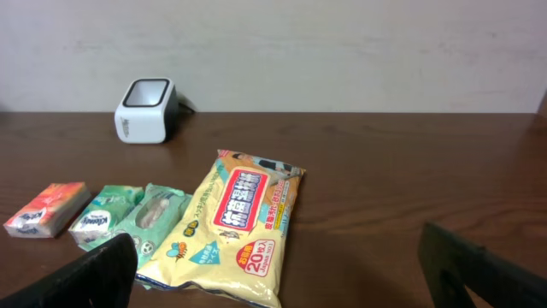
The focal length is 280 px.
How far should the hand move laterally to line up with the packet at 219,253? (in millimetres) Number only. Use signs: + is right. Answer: -50
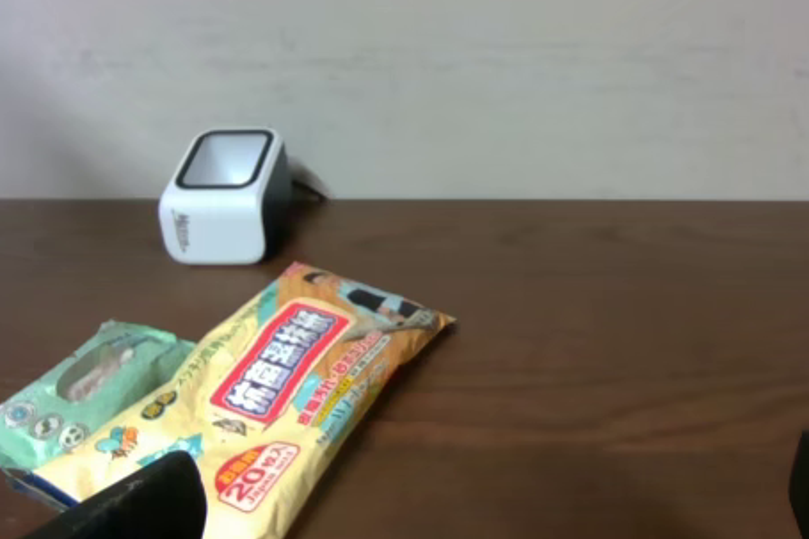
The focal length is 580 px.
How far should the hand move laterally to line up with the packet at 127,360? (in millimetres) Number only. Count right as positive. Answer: -205
